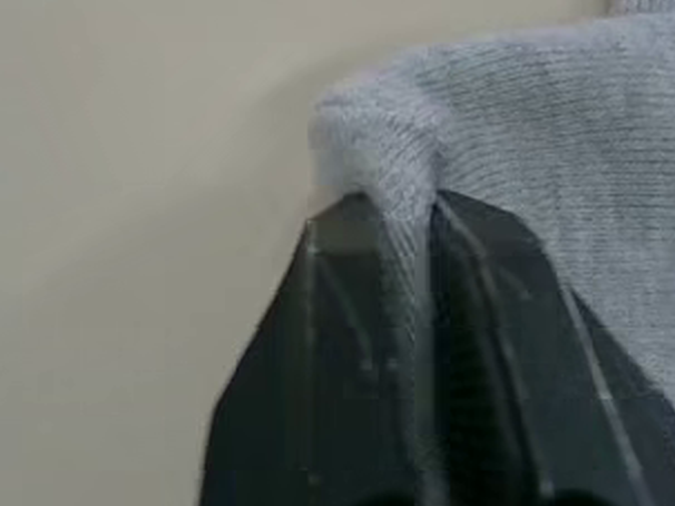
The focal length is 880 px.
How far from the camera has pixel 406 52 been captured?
0.101 m

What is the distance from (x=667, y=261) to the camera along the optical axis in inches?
3.93

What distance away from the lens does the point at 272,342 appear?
2.72 inches

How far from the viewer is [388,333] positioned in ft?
0.222

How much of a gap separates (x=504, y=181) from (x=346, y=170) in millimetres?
19

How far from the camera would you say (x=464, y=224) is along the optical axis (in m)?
0.081

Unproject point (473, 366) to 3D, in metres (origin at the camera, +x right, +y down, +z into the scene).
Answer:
(0.011, 0.009, 0.071)

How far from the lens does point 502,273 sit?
0.074 meters

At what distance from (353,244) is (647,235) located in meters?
0.042

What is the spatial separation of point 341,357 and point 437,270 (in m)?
0.019

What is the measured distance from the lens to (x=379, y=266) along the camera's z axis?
0.240 feet

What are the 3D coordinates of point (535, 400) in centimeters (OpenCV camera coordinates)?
(1.4, 1.0, 6.5)

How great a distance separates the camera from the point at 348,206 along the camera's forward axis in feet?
0.273

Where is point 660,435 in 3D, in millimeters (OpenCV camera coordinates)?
(23, 13, 65)

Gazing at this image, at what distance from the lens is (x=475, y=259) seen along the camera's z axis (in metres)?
0.075
